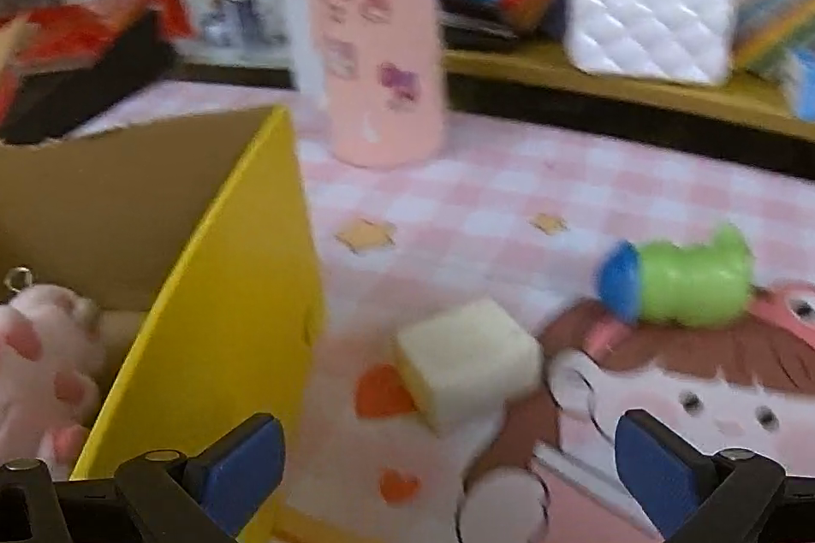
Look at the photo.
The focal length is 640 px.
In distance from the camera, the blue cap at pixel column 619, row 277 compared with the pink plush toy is farther.
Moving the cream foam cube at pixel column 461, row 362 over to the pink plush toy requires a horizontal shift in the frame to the left.
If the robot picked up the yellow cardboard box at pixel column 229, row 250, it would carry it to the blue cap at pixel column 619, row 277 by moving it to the right in the frame.
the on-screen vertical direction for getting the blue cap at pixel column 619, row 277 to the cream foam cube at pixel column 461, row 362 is down
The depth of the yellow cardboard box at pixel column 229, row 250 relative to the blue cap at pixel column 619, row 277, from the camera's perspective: closer.
